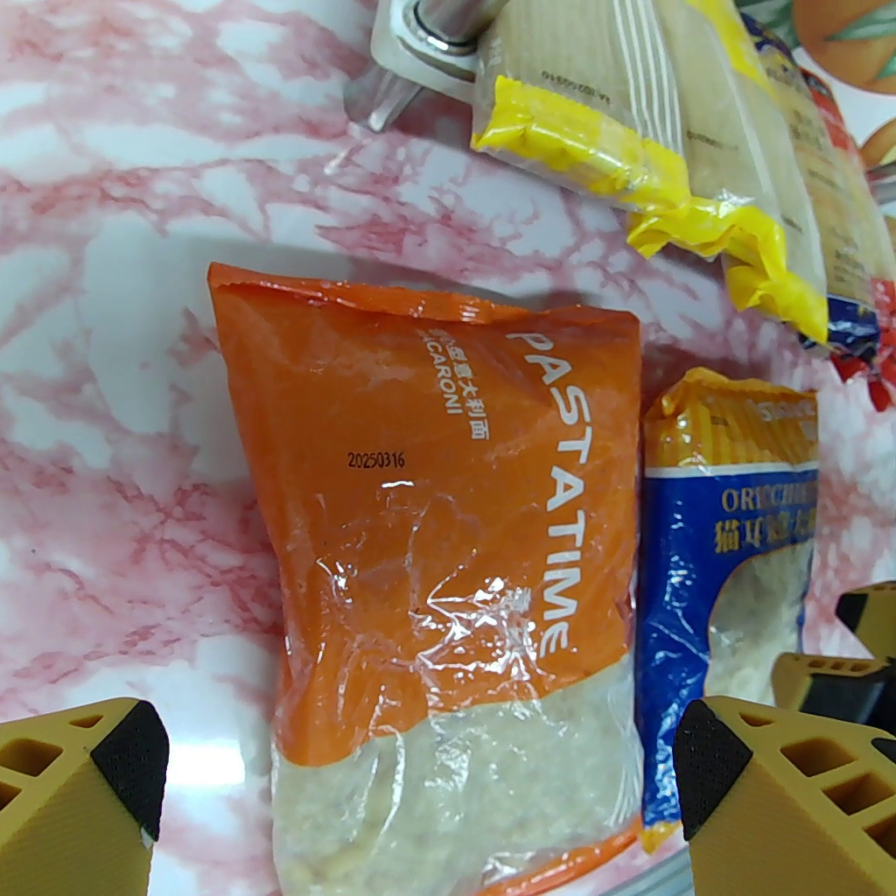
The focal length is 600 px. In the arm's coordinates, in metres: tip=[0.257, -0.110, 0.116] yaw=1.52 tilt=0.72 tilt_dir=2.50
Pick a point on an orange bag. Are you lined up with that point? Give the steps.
Orange bag: pixel (443, 449)
Spot straight below the gripper: (241, 617)
Offset right in the image ≈ 0.046 m
Offset up in the image ≈ 0.055 m
Image right, in the arm's axes = (cos(yaw), sin(yaw)) = (cos(1.52), sin(1.52)) = (0.051, 0.999)
Image up, in the arm's axes = (-sin(yaw), cos(yaw)) = (-0.999, 0.051)
Move = offset right · image right + offset up · image up = 0.046 · (0.051, 0.999) + 0.055 · (-0.999, 0.051) = (-0.053, 0.049) m
New position = tip + move = (0.257, -0.110) + (-0.053, 0.049) = (0.204, -0.061) m
Length of the move = √((-0.053)² + 0.049²) = 0.072 m
Lined up (within 0.02 m)? 0.072 ≥ 0.02, so no
